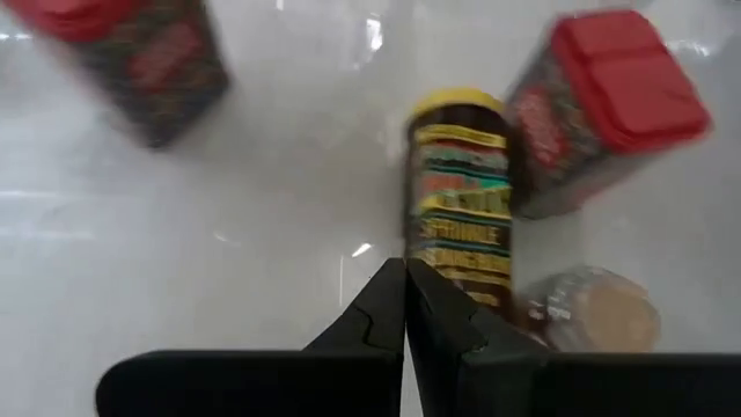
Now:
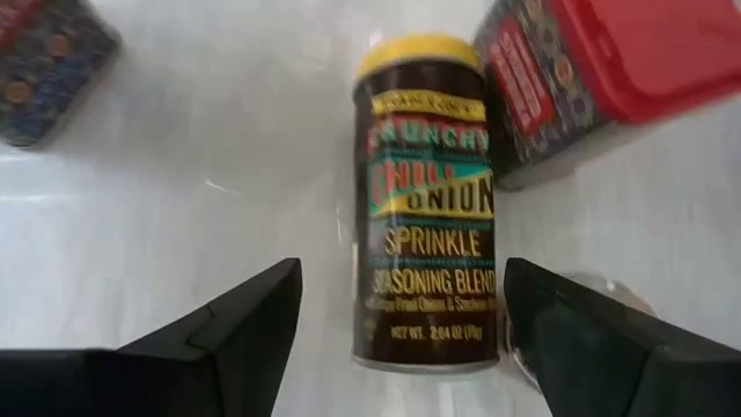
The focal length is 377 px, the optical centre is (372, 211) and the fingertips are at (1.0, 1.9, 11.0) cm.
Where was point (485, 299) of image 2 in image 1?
[501, 277]
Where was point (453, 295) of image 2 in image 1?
[474, 271]
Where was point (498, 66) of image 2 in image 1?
[524, 118]
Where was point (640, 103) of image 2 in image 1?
[631, 138]
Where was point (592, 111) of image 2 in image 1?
[596, 144]
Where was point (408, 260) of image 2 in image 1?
[440, 241]
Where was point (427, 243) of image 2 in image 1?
[456, 232]
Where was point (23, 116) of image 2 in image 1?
[163, 124]
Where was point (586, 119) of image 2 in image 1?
[592, 150]
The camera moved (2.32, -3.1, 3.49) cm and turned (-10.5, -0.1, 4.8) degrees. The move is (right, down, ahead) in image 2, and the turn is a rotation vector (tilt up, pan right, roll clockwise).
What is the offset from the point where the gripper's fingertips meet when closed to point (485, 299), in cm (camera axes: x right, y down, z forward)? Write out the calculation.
Same point in image 1: (501, 277)
Lens distortion: small
Corrected for the turn = (501, 277) rotated by (10.5, 0.1, -4.8) degrees = (502, 196)
Parallax in y = 196 − 299 = -103 px
Pixels from centre = 196 − 211 = -15 px
Depth = (focal length × move down − pixels from centre × move ahead) ÷ parallax = (377 × (-3.1) − (-15) × 3.49) ÷ (-103) = (-1168.7 − (-52.35)) ÷ (-103) = -1116.35 ÷ (-103) = 10.8 cm
Right of the camera = (x − centre x) × depth ÷ focal length = (485 − 372) × 10.8 ÷ 377 = 3.2 cm
Down from the camera = (y − centre y) × depth ÷ focal length = (299 − 211) × 10.8 ÷ 377 = 2.5 cm
Offset = (right, down, depth) − fingertips = (3.2, 2.5, 10.8) − (1.0, 1.9, 11.0) = (2.2, 0.6, -0.2) cm
Between the fingers? maybe
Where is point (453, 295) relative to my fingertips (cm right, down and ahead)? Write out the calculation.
Same point in image 1: (474, 271)
Lens distortion: small
Corrected for the turn = (474, 271) rotated by (10.5, 0.1, -4.8) degrees = (475, 193)
Parallax in y = 193 − 295 = -102 px
Pixels from centre = 193 − 211 = -18 px
Depth = (focal length × move down − pixels from centre × move ahead) ÷ parallax = (377 × (-3.1) − (-18) × 3.49) ÷ (-102) = (-1168.7 − (-62.82)) ÷ (-102) = -1105.88 ÷ (-102) = 10.8 cm
Right of the camera = (x − centre x) × depth ÷ focal length = (453 − 372) × 10.8 ÷ 377 = 2.3 cm
Down from the camera = (y − centre y) × depth ÷ focal length = (295 − 211) × 10.8 ÷ 377 = 2.4 cm
Offset = (right, down, depth) − fingertips = (2.3, 2.4, 10.8) − (1.0, 1.9, 11.0) = (1.3, 0.5, -0.2) cm
Between the fingers? yes
